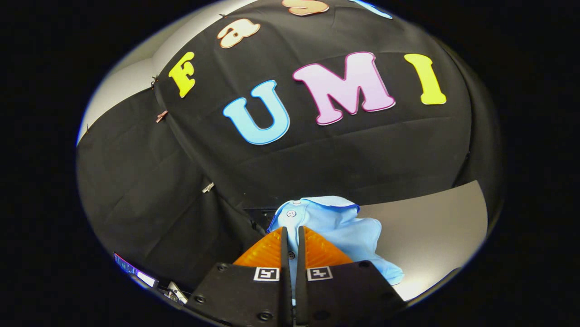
Query: Estimate the camera's range to the point at (225, 109). (in cm)
Result: 67.5 cm.
Query: Depth check: which is nearer the camera, the point at (325, 247) or the point at (197, 255)?
Result: The point at (325, 247).
Query: I want to know how far the point at (215, 239) is from the camera. (in cm)
Result: 91.7 cm.
Query: Which is closer: the point at (273, 273), the point at (213, 216)?
Result: The point at (273, 273).
Query: Give me the depth of the point at (302, 175). (in cm)
Result: 82.9 cm.
Query: Taking depth into account, what's the distance between the point at (302, 175) and the point at (213, 216) (cm)?
Result: 77.2 cm.
